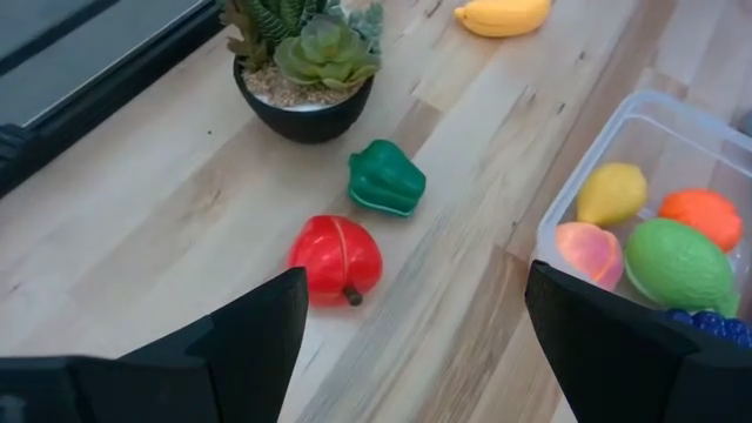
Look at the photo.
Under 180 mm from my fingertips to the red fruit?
yep
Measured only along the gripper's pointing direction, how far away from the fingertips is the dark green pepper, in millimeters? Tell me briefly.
Approximately 156 mm.
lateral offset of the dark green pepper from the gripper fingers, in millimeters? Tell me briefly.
Looks like 6 mm to the left.
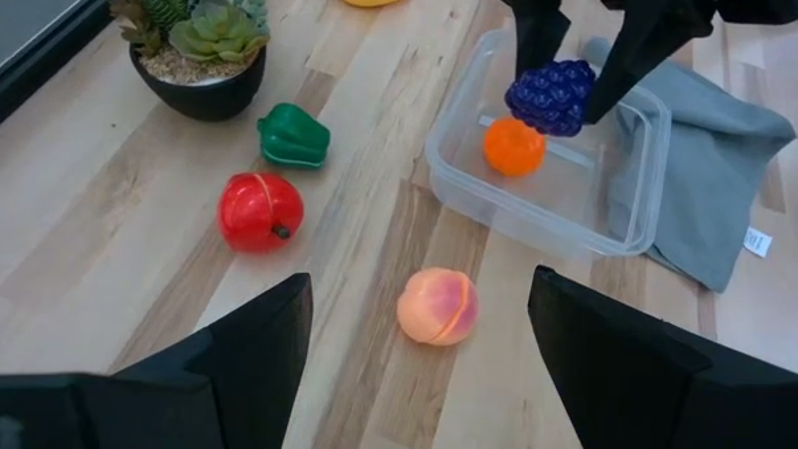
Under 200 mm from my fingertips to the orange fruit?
nope
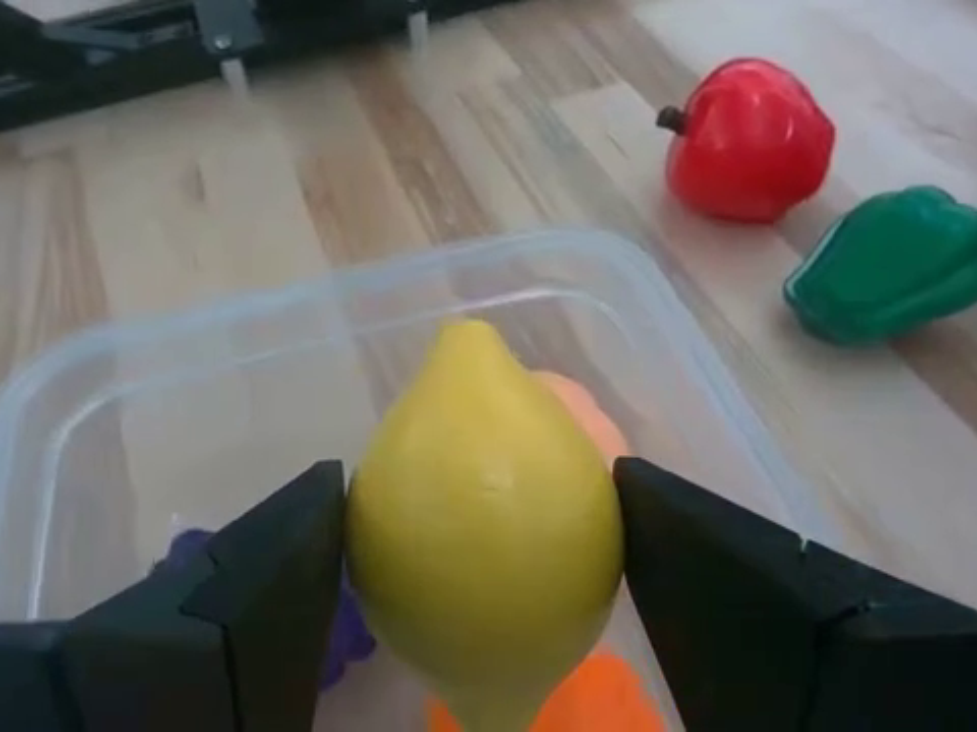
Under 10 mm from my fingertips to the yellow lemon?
nope
